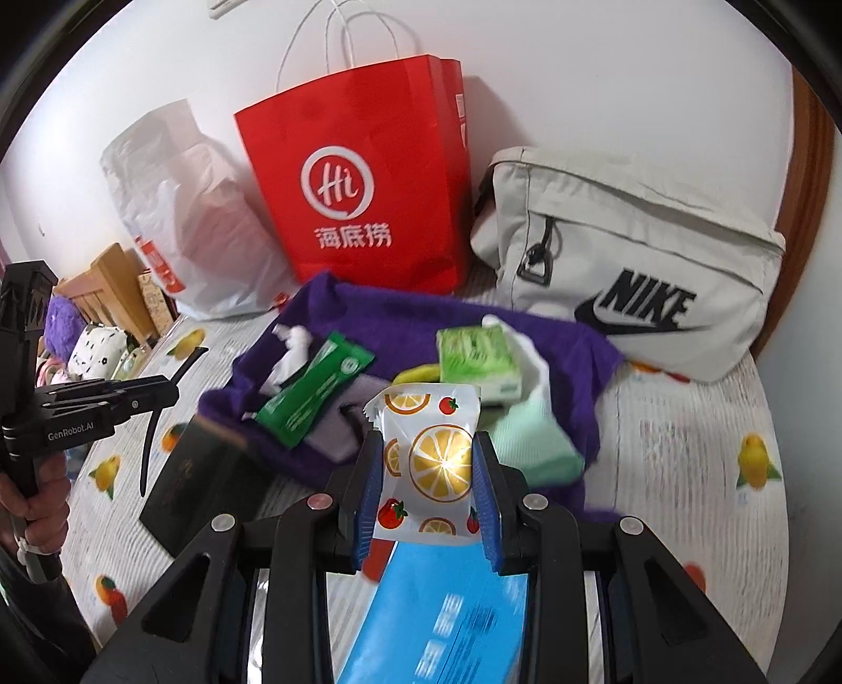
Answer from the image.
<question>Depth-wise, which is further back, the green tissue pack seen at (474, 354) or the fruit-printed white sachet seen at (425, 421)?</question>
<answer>The green tissue pack</answer>
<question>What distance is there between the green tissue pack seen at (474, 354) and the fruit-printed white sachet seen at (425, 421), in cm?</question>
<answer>Around 11.1 cm</answer>
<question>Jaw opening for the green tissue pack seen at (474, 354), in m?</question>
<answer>Around 0.050 m</answer>
